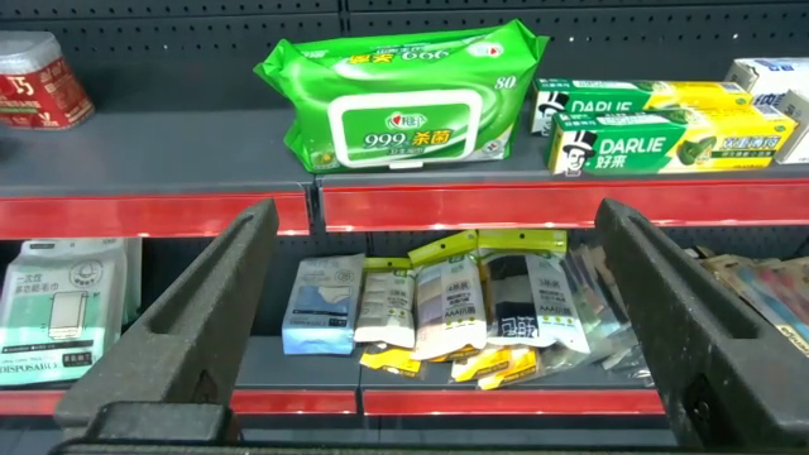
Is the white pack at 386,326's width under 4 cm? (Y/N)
N
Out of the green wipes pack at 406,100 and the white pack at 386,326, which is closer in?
the green wipes pack
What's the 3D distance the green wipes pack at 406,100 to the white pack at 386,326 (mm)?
465 mm
